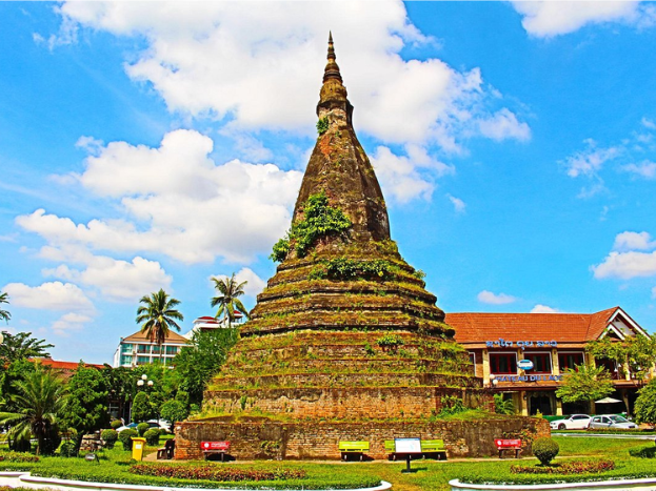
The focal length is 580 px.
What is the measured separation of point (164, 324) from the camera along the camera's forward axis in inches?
2068

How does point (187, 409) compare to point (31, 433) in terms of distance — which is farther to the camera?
point (187, 409)

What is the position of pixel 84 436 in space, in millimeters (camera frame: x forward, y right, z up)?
(21680, -9016, -7106)

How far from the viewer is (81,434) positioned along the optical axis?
17251mm

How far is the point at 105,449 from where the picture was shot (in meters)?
22.3

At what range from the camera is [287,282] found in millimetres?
23492

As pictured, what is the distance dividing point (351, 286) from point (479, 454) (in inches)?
296

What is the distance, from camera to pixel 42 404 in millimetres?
17632

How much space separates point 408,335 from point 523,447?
16.8 feet

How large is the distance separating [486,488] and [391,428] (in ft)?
21.5

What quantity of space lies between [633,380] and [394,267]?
2698cm

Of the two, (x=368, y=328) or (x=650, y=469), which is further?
(x=368, y=328)

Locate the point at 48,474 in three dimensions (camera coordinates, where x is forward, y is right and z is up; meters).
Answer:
(12.85, -6.13, -5.04)

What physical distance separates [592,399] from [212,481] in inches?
1315

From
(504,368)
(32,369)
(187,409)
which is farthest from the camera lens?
(504,368)

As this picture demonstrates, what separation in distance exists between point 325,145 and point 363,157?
1785mm

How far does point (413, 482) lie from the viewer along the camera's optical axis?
13288mm

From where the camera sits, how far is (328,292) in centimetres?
2200

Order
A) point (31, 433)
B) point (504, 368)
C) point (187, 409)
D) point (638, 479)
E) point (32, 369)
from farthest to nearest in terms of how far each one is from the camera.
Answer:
point (504, 368), point (187, 409), point (32, 369), point (31, 433), point (638, 479)

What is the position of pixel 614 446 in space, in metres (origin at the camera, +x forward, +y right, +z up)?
(21.69, 10.66, -7.49)

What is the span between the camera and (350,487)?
11.3 meters

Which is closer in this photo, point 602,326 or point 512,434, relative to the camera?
point 512,434

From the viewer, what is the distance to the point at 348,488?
36.7 feet
